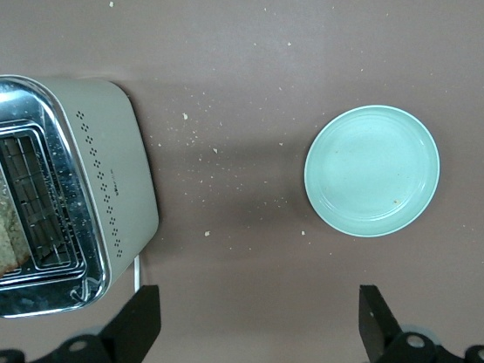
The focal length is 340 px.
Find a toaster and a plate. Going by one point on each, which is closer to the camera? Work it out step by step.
Toaster: pixel (78, 191), depth ~ 32.7 cm
Plate: pixel (372, 165), depth ~ 50.7 cm
Depths: 32.7 < 50.7
Closer: toaster
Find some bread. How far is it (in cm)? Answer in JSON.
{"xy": [14, 248], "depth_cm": 33.5}
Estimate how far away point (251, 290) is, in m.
0.56
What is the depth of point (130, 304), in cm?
13.0
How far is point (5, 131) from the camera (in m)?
0.31
